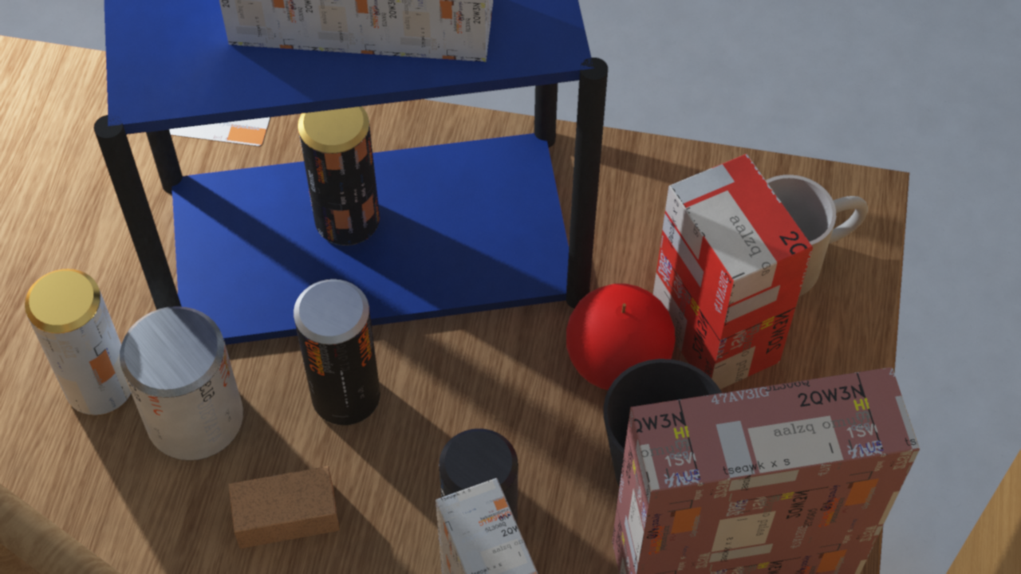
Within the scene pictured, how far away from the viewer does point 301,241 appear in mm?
1347

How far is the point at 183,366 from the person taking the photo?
1.173m

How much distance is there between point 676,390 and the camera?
3.994 ft

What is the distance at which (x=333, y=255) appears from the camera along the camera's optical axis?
1.340 metres

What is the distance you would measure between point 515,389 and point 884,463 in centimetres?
34.2

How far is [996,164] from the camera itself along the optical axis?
2.464 metres

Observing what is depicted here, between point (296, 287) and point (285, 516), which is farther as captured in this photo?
point (296, 287)

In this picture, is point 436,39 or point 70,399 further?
point 70,399

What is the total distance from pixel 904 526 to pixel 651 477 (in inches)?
48.69

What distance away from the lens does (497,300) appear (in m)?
1.318

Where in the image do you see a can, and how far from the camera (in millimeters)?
[78,340], 1178 millimeters

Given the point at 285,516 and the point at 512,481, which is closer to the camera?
the point at 512,481

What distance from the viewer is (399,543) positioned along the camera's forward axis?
48.09 inches

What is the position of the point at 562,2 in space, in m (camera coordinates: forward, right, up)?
(1.114, 0.035, 0.190)

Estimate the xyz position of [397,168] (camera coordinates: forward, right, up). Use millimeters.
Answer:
(1385, -94, 98)

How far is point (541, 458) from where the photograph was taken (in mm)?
1258

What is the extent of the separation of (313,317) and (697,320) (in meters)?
0.288

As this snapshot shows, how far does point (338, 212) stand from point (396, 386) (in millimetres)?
143
